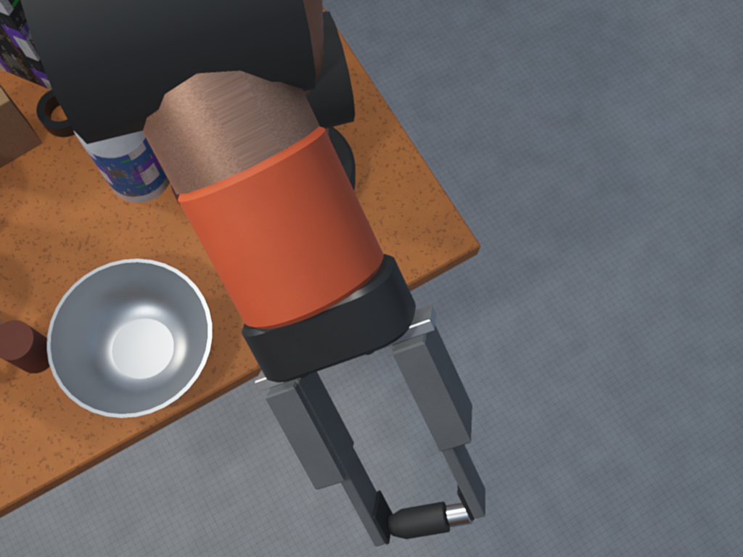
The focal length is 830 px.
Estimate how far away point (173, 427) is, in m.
1.710
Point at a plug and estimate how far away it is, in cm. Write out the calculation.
Location: (427, 520)
Opposite edges: (389, 526), (466, 513)
Size in pixels = √((466 - 389)² + (526 - 513)²) = 78 px
Real size ≈ 4.1 cm
Depth = focal length × real size / size in pixels = 830 × 4.1 / 78 = 43.6 cm
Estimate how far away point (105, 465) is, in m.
1.684
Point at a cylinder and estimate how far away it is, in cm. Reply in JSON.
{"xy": [23, 347], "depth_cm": 74.9}
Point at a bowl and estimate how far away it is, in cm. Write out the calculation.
Location: (129, 338)
Opposite edges: (52, 369), (206, 307)
Size in pixels = √((206 - 52)² + (369 - 307)²) = 166 px
Real size ≈ 14.9 cm
Depth = focal length × real size / size in pixels = 830 × 14.9 / 166 = 74.5 cm
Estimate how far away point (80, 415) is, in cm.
79.0
